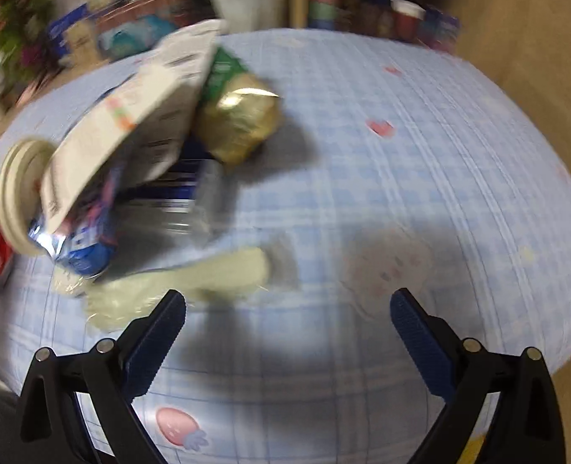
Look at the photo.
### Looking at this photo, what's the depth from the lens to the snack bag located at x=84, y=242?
10.4 cm

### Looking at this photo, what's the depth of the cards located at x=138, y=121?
9.9 cm

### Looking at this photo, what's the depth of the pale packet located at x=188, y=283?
12.9 cm

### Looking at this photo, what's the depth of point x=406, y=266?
14.5 cm

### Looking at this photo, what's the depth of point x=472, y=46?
36.3 cm

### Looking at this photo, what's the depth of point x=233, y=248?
15.3 cm

